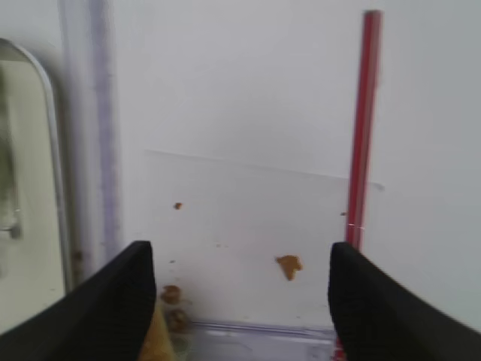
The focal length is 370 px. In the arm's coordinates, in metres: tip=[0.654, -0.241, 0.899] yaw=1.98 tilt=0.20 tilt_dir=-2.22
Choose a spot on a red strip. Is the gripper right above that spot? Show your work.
Red strip: pixel (371, 33)
Going straight down, the gripper lands at: (259, 180)
Offset right in the picture ≈ 0.065 m
Offset up in the picture ≈ 0.092 m
Picture right, in the arm's axes = (cos(yaw), sin(yaw)) = (cos(1.98), sin(1.98)) = (-0.398, 0.917)
Picture up, in the arm's axes = (-sin(yaw), cos(yaw)) = (-0.917, -0.398)
Move = offset right × picture right + offset up × picture up = 0.065 × (-0.398, 0.917) + 0.092 × (-0.917, -0.398) = (-0.110, 0.023) m
Goal = tip + move = (0.654, -0.241) + (-0.110, 0.023) = (0.544, -0.218) m
Distance to move = √((-0.110)² + 0.023²) = 0.112 m
Lined up (within 0.02 m)? 0.112 ≥ 0.02, so no
